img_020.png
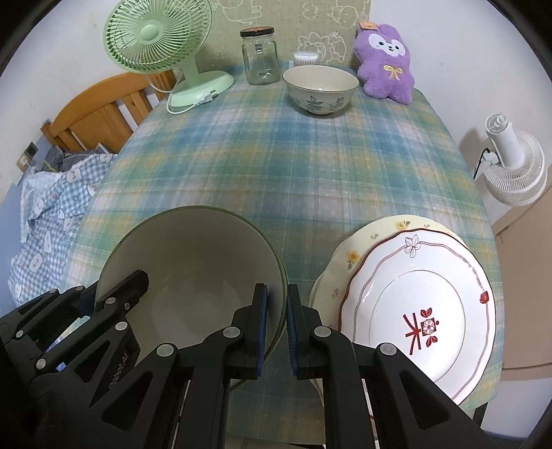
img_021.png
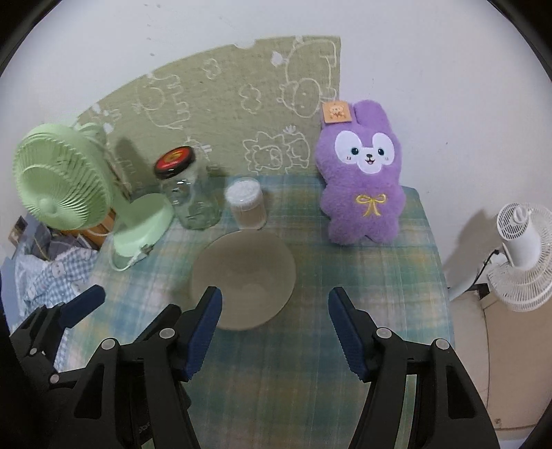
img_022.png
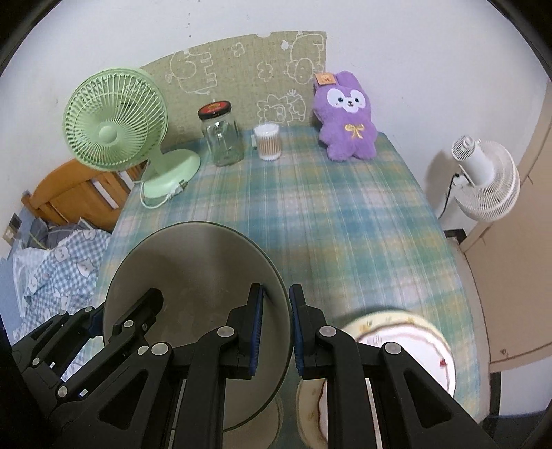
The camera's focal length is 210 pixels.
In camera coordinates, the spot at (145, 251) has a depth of 5.0 inches.
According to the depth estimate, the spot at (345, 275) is 11.7 inches from the camera.
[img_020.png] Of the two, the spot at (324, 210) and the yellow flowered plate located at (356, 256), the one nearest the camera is the yellow flowered plate located at (356, 256).
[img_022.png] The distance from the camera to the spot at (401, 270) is 11.4 inches.
